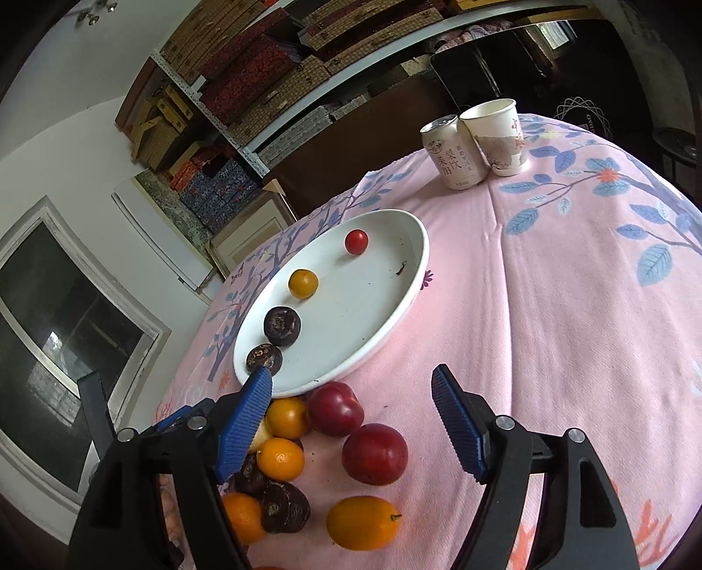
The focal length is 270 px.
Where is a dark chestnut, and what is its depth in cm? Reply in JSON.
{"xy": [281, 323], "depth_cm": 28.4}
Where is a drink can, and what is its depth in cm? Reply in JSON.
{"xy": [447, 139], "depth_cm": 26.0}
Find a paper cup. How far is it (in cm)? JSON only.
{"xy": [493, 123], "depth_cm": 21.4}
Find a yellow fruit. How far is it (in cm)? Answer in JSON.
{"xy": [359, 523], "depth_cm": 10.4}
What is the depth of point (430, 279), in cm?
23.9
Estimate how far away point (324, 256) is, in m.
0.374
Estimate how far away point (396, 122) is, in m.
0.883
